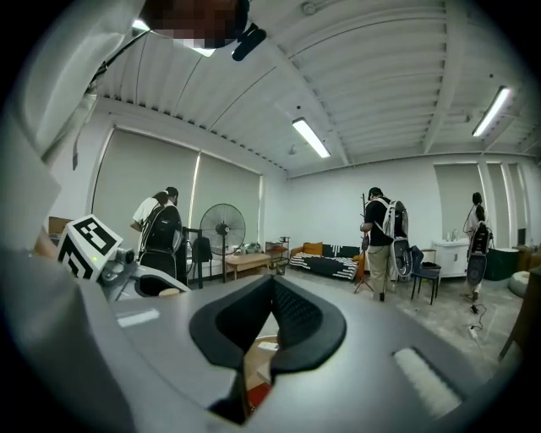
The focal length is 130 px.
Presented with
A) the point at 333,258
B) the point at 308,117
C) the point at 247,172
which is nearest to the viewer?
the point at 308,117

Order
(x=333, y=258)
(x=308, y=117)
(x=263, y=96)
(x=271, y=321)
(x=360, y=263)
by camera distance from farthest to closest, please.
(x=333, y=258) > (x=360, y=263) > (x=308, y=117) > (x=263, y=96) > (x=271, y=321)

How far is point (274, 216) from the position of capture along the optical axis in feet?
11.61

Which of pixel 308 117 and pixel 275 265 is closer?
pixel 308 117

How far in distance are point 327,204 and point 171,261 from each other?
11.011 ft

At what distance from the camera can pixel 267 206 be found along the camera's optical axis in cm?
337.5

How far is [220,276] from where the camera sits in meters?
2.29

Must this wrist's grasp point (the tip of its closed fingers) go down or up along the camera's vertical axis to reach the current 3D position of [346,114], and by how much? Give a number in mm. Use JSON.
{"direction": "up", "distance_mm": 1598}

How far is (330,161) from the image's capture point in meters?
3.08

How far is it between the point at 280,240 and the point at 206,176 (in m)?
2.50

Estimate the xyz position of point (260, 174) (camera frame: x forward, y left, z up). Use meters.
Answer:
(3.400, 0.316, 1.066)

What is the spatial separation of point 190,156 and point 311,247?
3494mm

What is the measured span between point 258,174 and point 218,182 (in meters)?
1.18

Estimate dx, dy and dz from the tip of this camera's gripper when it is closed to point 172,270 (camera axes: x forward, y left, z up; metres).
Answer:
(0.730, 0.815, -0.412)

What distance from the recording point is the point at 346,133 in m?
1.95

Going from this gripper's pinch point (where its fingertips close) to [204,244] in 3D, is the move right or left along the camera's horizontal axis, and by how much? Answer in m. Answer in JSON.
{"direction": "left", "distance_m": 1.239}

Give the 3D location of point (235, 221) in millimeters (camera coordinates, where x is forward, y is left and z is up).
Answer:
(1970, 584, -134)

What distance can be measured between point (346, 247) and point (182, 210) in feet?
11.82

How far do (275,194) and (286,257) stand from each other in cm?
186.7

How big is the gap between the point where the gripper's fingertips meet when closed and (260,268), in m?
3.20

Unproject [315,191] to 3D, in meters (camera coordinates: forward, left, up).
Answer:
(3.468, -1.224, 0.621)

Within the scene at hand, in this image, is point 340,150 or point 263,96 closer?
point 263,96

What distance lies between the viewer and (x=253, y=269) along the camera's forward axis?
2922 millimetres

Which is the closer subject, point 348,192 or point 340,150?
point 340,150

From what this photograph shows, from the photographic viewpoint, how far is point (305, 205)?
11.868ft

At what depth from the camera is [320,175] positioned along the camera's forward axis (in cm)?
340.5

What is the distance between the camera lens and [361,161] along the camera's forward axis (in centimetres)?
257.2
